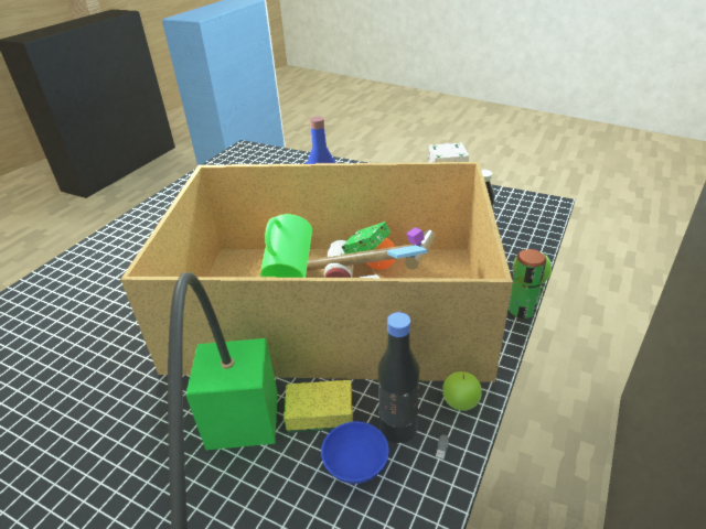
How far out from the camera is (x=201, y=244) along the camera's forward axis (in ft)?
3.73

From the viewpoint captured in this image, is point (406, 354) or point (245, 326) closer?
point (406, 354)

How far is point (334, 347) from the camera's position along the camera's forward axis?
87.9 cm

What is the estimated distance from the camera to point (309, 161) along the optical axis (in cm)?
115.2

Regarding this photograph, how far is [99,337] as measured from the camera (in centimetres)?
103.9

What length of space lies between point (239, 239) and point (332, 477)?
0.65 meters

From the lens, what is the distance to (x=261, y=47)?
7.989 ft

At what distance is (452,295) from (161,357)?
0.52 meters

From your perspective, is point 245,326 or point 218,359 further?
point 245,326

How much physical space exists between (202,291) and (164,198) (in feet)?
2.89

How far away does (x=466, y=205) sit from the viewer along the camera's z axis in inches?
45.08

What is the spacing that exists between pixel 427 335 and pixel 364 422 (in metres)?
0.17

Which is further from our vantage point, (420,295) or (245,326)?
(245,326)

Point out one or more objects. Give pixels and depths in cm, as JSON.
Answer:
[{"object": "bottle", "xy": [398, 382], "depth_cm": 73.2}, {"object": "can", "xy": [526, 283], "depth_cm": 96.9}, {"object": "bowl", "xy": [354, 452], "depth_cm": 80.0}, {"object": "sponge", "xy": [318, 406], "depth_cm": 83.1}]

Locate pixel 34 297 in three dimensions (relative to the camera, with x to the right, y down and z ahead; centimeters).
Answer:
(-69.9, 7.2, 115.4)

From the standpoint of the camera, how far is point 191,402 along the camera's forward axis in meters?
0.75

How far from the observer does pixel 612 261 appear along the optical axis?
225.0 cm

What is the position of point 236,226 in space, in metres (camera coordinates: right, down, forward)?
(-0.271, -0.088, 1.221)
